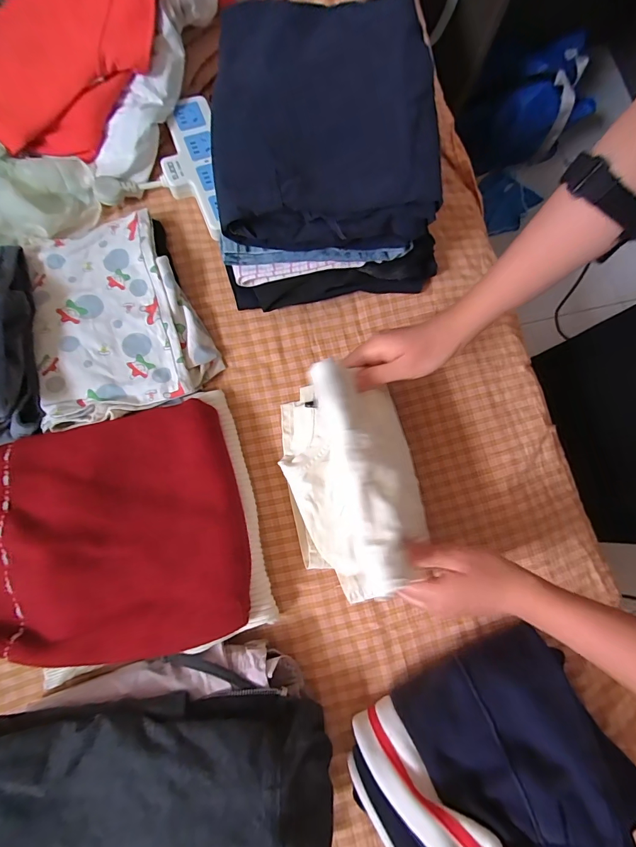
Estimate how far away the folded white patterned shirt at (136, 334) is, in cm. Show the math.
Endpoints: (40, 427), (222, 359)
True span ≈ 22.3 cm
Apparent span = sqrt((222 - 40)^2 + (427 - 359)^2) = 194 px
Focal length ≈ 390 px
Distance = focal length * true span / apparent span = 390 * 22.3 / 194 = 44.8 cm
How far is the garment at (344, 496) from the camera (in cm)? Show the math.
Endpoints: (317, 361), (382, 599)
True span ≈ 24.0 cm
Apparent span = sqrt((382 - 317)^2 + (599 - 361)^2) = 247 px
Distance = focal length * true span / apparent span = 390 * 24.0 / 247 = 37.9 cm
